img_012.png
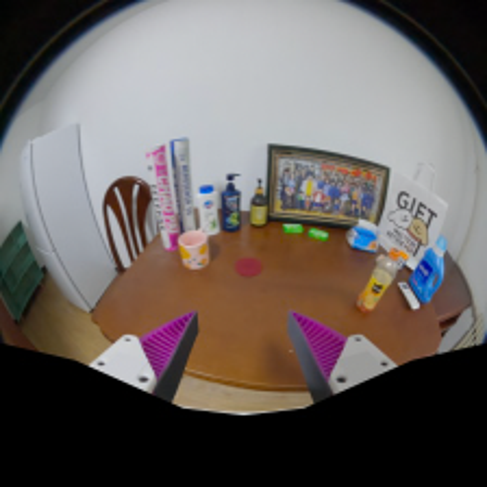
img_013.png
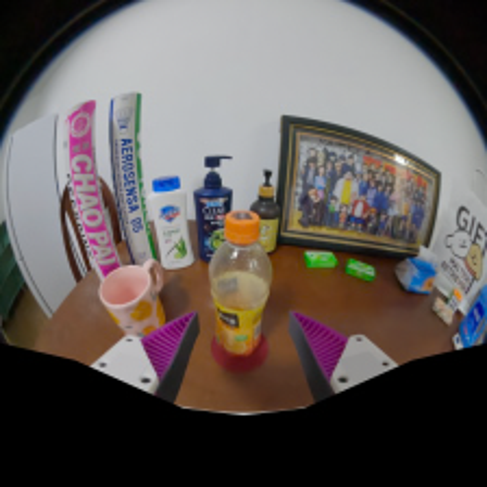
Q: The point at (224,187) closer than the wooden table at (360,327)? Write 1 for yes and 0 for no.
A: 0
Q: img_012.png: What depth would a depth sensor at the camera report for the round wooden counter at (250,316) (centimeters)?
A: About 47.0 centimetres
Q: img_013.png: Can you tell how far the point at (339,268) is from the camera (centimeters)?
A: About 44.7 centimetres
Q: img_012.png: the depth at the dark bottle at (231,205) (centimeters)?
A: About 72.9 centimetres
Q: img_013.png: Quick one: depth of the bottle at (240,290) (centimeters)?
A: About 16.2 centimetres
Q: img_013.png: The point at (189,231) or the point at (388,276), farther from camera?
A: The point at (189,231)
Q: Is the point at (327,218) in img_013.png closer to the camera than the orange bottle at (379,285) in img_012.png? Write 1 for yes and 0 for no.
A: 0
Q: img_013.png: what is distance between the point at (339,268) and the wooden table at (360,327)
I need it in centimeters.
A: About 18.8 centimetres
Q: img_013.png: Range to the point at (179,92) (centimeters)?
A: About 42.8 centimetres
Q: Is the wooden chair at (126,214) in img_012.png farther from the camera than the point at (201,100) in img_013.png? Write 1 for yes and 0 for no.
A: 1
